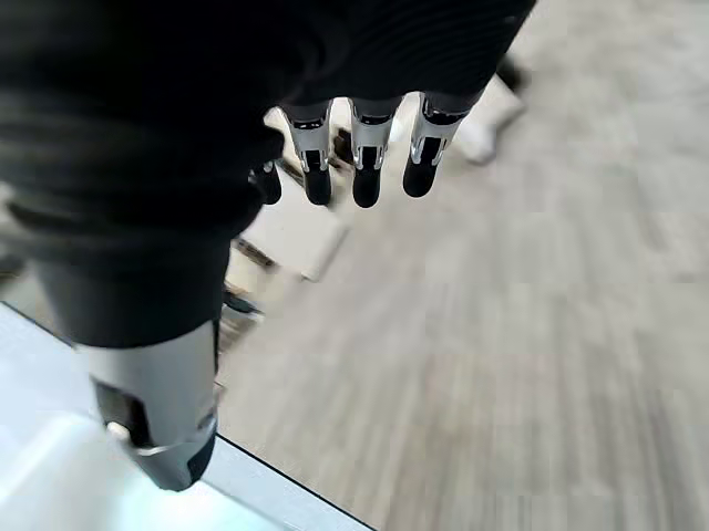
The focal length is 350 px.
The depth of the spot at [586, 492] is 63.2 centimeters.
From where the picture was taken, the spot at [635, 425] is about 64.1 centimeters away.
Comparing how far the spot at [530, 300] and the spot at [113, 499] are from the camera, the farther is the spot at [530, 300].
The spot at [554, 303] appears at a camera distance of 95.1 centimeters.
Between the spot at [388, 497] and the spot at [586, 492], the distance is 50.0 centimeters.
The spot at [274, 131] lies at roughly 7.3 centimeters from the camera.
The spot at [113, 499] lies at a distance from the spot at [530, 300] of about 107.0 centimeters.
